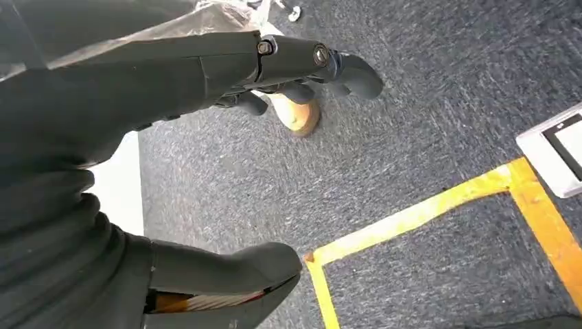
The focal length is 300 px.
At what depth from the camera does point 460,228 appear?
1.744ft

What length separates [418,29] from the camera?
2.067 feet

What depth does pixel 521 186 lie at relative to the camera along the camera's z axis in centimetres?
47.9

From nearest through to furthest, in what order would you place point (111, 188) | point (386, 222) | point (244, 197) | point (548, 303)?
point (548, 303)
point (386, 222)
point (244, 197)
point (111, 188)

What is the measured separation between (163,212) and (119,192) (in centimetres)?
35.1

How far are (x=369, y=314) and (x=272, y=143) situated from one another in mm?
529

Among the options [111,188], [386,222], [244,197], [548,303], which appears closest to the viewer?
[548,303]

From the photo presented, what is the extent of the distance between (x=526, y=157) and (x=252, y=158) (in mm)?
704

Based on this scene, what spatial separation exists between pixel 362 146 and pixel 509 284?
37.6 centimetres

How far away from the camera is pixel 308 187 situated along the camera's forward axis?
78.5 centimetres

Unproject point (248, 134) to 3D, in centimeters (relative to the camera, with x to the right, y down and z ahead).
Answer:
(-16.1, -10.5, 98.4)

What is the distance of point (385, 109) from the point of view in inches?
26.01

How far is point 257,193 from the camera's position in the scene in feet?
3.02

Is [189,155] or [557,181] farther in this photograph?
[189,155]

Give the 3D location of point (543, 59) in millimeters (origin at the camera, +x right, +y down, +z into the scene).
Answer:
(409, -176, 480)

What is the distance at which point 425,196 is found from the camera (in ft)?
1.90

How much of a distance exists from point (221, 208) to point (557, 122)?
3.015 feet

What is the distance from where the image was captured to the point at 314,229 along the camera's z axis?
75.4cm

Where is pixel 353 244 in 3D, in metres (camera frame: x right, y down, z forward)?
(0.131, 0.180, 0.675)

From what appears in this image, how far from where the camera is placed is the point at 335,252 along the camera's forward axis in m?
0.70

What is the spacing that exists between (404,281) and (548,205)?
279 millimetres

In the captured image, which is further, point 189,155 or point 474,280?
point 189,155
